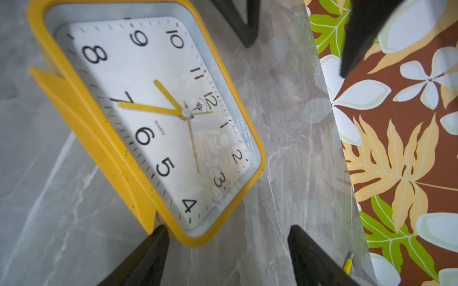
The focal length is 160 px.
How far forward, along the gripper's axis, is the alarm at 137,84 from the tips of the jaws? 0.054 meters
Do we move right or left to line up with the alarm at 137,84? Left
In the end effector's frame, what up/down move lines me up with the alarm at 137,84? 0.071 meters up
